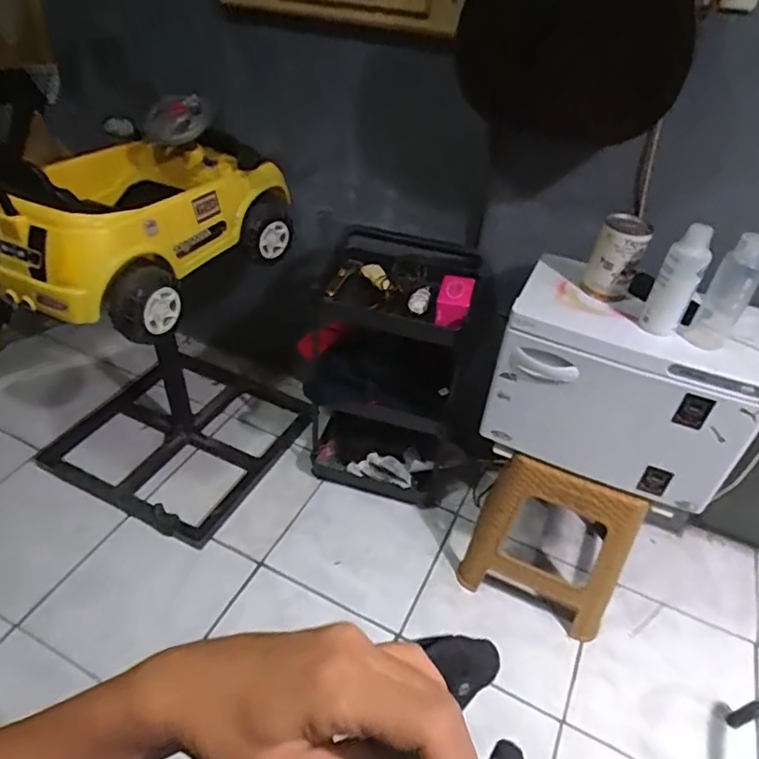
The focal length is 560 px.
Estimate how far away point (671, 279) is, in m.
0.93
